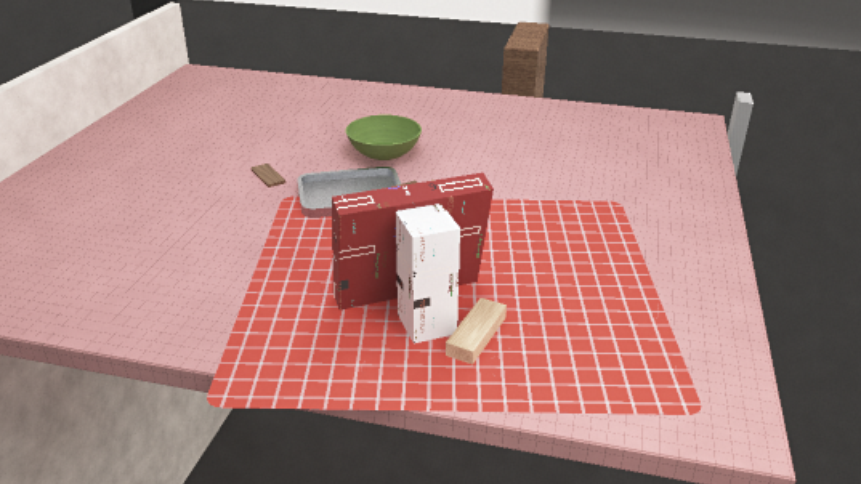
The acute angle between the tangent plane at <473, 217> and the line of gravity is 12°.
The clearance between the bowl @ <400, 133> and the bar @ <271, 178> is 12.5cm.
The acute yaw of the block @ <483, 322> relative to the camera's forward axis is 27°.
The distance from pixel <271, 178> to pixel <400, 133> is 24.0cm.
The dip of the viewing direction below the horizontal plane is 32°.
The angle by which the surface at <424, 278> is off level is 90°.
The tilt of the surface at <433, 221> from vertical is 90°.
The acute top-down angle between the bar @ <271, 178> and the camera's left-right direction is 57°.
